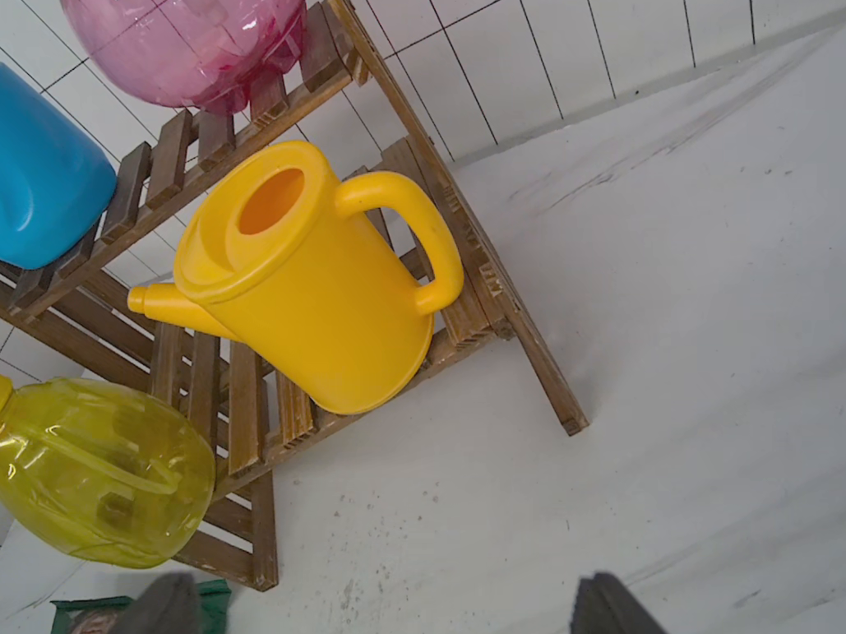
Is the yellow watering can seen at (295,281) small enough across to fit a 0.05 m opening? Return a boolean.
false
